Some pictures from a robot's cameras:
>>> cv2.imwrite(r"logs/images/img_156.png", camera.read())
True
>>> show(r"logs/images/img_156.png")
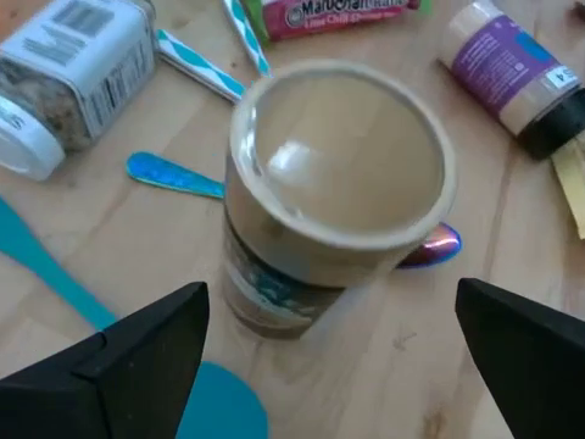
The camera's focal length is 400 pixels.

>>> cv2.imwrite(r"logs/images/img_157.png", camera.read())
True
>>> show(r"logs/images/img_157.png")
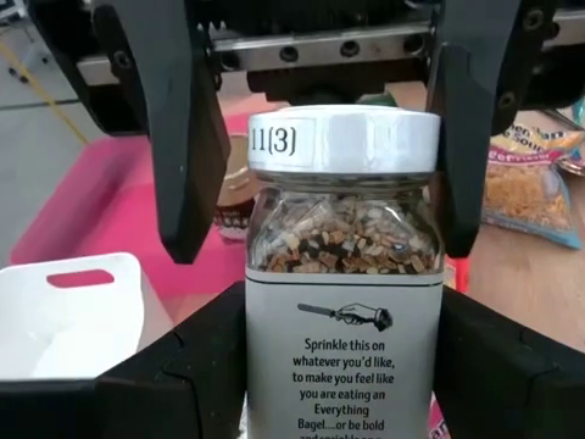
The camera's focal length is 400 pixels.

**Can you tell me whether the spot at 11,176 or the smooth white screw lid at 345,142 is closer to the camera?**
the smooth white screw lid at 345,142

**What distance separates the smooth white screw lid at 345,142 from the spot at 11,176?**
277.9 centimetres

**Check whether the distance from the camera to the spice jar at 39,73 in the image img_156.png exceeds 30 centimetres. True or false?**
false

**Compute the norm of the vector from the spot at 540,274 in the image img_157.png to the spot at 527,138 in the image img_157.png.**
11.4 centimetres

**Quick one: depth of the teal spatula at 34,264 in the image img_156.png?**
17.2 centimetres

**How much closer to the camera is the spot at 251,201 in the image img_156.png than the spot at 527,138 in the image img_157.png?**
23.9 centimetres

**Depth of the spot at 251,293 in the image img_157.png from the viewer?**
8.4 centimetres

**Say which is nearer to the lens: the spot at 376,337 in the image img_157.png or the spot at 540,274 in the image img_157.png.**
the spot at 376,337 in the image img_157.png

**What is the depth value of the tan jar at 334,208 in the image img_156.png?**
8.7 centimetres

